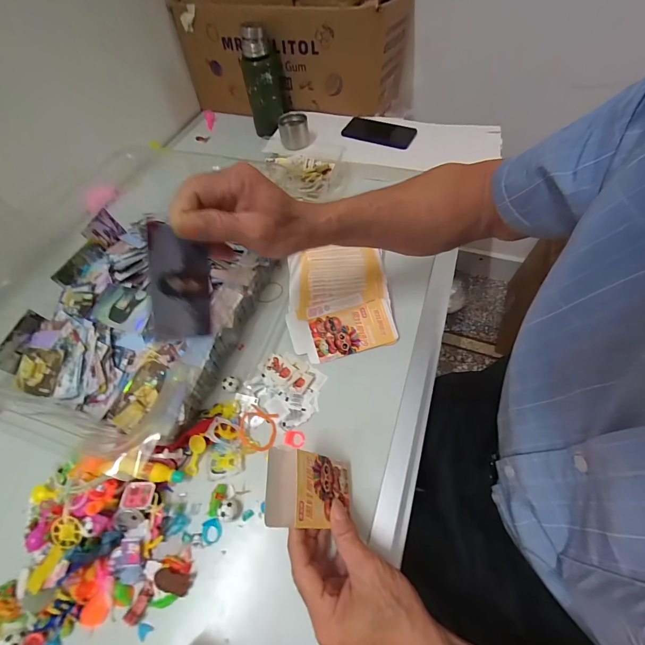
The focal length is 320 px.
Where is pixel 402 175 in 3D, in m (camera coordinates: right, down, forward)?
(0.173, -0.319, 0.687)

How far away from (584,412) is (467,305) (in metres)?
1.21

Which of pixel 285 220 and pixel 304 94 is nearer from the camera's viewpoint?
pixel 285 220

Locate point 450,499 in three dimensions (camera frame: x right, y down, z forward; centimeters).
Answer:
(18.0, 24.8, 44.6)

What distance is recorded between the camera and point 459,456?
18.35 inches

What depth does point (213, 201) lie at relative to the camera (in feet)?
0.80

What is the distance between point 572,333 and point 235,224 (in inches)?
11.01

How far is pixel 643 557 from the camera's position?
175 millimetres

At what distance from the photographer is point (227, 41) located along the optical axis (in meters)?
0.76

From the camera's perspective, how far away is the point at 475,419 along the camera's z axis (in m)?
0.51

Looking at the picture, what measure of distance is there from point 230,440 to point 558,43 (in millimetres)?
660

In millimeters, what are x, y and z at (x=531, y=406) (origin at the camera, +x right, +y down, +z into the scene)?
(188, 75, 285)

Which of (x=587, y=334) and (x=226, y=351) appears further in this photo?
(x=226, y=351)

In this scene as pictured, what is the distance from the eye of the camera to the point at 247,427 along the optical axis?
1.347 feet

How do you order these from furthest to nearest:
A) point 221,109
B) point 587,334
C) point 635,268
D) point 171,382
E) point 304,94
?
point 221,109, point 304,94, point 171,382, point 587,334, point 635,268

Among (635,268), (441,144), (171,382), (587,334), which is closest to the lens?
(635,268)

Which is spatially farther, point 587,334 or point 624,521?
point 587,334

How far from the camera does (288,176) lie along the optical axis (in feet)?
2.13

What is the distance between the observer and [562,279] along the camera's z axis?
0.25m

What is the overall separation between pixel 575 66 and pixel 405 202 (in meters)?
0.37

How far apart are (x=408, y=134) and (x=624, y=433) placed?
74.3cm

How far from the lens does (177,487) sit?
380 mm

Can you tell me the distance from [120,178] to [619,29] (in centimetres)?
92.9
